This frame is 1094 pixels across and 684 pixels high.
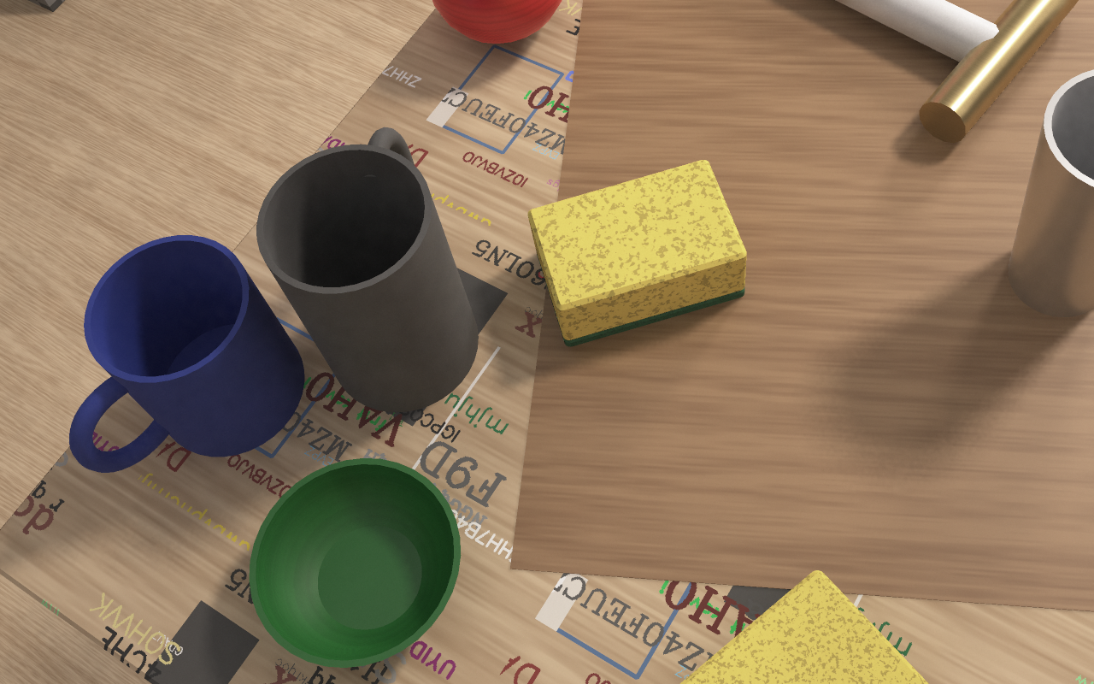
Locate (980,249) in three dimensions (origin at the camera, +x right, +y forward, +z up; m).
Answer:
(0.214, 0.585, 0.046)

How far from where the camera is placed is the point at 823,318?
0.577 m

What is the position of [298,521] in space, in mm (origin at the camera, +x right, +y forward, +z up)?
(-113, 541, -82)

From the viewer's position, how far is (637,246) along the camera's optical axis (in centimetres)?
56.3

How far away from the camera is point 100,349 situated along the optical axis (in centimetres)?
52.8

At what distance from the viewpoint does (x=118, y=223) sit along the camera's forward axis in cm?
161.1

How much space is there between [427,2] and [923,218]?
1.273m

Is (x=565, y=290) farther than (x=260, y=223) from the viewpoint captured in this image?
Yes

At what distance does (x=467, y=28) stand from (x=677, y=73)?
11.9 centimetres

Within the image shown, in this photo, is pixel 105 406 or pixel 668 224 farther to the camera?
pixel 668 224

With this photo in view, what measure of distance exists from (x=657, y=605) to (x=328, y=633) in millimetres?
146

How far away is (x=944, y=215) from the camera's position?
0.596 metres

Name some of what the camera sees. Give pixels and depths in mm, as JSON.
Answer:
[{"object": "sponge", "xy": [638, 252], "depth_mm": 561}, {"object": "bowl", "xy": [355, 563], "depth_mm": 543}]

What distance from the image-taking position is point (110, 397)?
0.522 m

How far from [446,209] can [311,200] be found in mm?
115

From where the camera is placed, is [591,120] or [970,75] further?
[591,120]

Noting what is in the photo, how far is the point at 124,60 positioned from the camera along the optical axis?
1.754 metres

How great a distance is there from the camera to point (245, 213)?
1.593m
